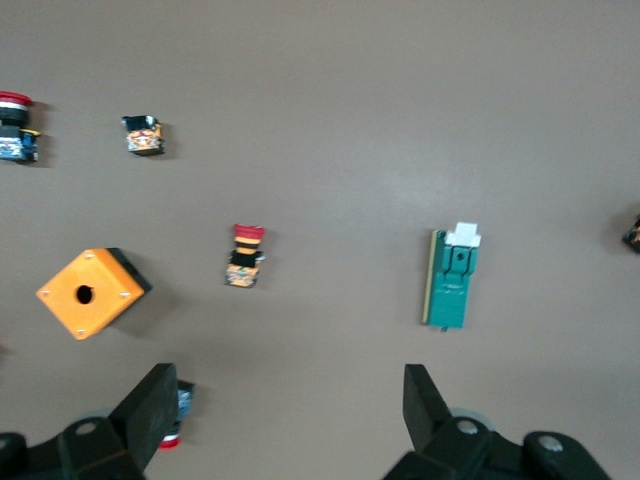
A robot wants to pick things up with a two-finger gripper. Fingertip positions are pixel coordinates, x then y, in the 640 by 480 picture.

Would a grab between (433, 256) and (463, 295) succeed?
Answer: No

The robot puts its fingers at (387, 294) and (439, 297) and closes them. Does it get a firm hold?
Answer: No

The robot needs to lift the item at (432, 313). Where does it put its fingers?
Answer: [[423, 273], [473, 278]]

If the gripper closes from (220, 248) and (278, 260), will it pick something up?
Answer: Yes

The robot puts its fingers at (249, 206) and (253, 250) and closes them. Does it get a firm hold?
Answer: No

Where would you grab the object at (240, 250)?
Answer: [[225, 250], [272, 260]]

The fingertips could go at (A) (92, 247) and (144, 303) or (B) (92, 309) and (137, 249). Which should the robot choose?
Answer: A

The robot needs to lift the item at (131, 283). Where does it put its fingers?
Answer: [[95, 246], [134, 311]]

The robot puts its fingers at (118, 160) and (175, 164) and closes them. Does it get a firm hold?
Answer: No

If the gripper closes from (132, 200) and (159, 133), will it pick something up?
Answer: No

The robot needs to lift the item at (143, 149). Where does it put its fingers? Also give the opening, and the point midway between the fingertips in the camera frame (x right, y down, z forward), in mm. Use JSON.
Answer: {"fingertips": [[125, 140], [171, 134]], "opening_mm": 57, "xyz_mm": [-216, -133, 478]}

